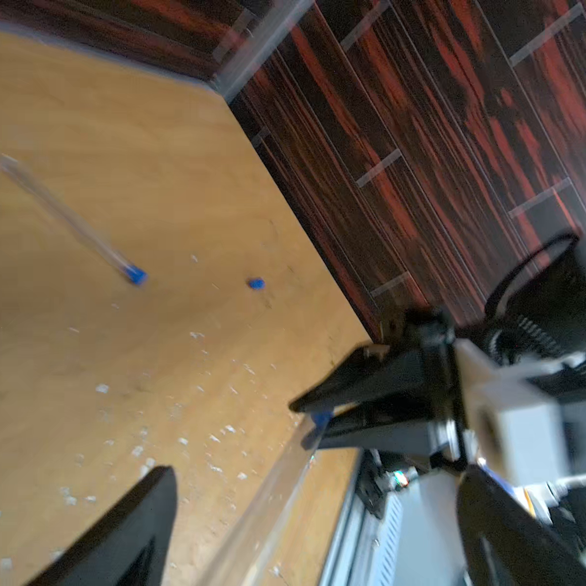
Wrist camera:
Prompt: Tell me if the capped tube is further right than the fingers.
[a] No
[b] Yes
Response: a

